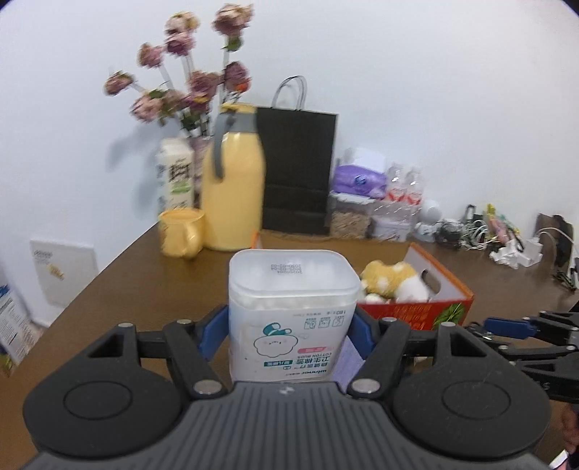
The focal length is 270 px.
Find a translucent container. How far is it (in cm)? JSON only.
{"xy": [292, 300], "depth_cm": 10.9}
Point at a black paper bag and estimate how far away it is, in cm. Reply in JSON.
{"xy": [296, 139], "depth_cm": 63.9}
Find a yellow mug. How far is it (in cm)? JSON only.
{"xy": [180, 226], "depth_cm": 49.7}
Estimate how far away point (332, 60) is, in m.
0.65
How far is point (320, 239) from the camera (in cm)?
51.8
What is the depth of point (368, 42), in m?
0.63
